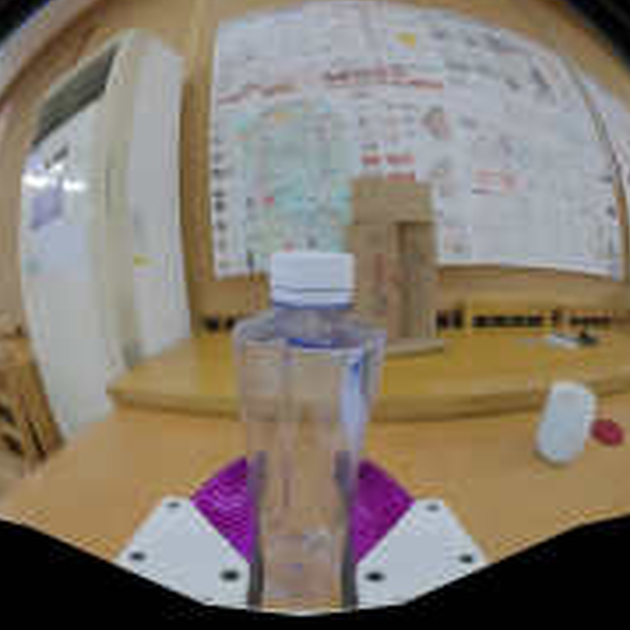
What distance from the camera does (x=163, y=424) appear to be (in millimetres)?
483

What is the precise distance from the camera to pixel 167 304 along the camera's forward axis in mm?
847

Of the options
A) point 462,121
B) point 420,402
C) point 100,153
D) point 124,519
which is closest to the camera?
point 124,519

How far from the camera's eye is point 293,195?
2.977 feet

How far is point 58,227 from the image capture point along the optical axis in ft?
1.949

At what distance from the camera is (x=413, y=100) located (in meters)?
0.786

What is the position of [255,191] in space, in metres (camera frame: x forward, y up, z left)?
(0.921, 0.398, 0.187)

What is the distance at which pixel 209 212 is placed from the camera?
0.946m

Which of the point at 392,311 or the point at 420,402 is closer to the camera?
the point at 420,402

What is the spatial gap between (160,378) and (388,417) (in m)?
0.468

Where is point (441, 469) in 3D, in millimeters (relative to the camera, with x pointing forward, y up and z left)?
(343, -200, -169)

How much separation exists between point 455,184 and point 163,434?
100.1 centimetres

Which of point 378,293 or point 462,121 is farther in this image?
point 462,121

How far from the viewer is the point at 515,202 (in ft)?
2.629

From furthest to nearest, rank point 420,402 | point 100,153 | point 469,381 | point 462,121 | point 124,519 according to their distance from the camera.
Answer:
1. point 462,121
2. point 100,153
3. point 469,381
4. point 420,402
5. point 124,519

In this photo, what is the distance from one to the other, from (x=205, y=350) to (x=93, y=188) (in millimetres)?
538

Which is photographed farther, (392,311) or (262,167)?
(262,167)

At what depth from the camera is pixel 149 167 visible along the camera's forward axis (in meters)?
0.723

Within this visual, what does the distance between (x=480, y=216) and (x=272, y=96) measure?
2.576ft

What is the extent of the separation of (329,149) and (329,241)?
0.299 meters

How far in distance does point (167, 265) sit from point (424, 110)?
3.140 ft

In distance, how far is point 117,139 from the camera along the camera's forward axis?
0.570 m

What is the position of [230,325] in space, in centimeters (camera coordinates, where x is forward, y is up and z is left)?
(104.3, -3.4, 29.3)
